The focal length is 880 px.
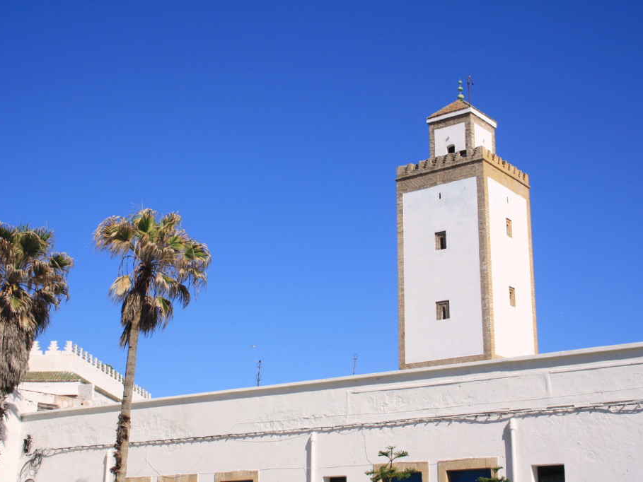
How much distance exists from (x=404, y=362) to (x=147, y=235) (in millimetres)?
11854

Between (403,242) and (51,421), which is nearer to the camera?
(51,421)

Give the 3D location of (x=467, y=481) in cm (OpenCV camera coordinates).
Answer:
(298, 492, 1797)

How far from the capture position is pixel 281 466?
67.4 ft

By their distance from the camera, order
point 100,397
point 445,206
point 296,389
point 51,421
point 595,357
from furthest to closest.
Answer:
point 100,397
point 445,206
point 51,421
point 296,389
point 595,357

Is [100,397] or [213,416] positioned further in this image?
[100,397]

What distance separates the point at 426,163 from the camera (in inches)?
1265

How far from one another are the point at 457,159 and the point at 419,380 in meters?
14.0

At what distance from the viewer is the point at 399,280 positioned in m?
31.0

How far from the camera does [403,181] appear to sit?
32501mm

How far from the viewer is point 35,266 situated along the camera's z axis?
22.5 metres

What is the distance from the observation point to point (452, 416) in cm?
1834

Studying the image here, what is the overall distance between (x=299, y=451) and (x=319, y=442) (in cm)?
58

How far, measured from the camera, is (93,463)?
929 inches

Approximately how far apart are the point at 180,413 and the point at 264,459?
2978 mm

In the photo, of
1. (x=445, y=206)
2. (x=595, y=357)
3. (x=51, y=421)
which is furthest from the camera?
(x=445, y=206)

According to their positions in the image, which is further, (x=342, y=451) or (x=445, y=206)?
(x=445, y=206)

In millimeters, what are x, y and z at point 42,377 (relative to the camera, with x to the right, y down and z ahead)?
(-13490, 6591, 42588)

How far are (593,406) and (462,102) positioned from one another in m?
19.2

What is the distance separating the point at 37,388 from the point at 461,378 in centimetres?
2802

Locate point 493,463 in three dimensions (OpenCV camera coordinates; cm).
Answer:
(341, 441, 1745)

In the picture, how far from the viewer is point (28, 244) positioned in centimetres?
2248

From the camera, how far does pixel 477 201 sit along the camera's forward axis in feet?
99.4
